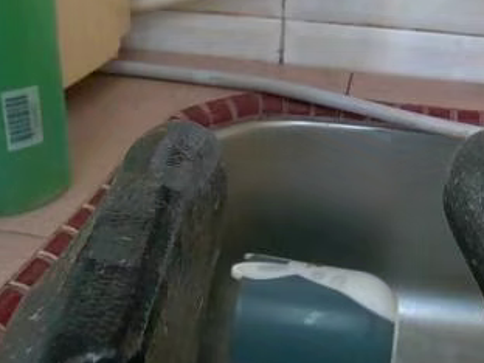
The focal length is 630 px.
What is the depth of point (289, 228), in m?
0.43
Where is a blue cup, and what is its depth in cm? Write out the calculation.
Pixel: (311, 331)
Edges: (233, 318), (394, 344)
Size in pixels = sqrt((394 - 233)^2 + (344 - 318)^2) = 163 px
True size ≈ 9.3 cm
Distance from the camera = focal length * true size / size in pixels = 630 * 9.3 / 163 = 35.9 cm
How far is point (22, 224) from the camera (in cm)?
26.9
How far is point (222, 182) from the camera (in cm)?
10.0
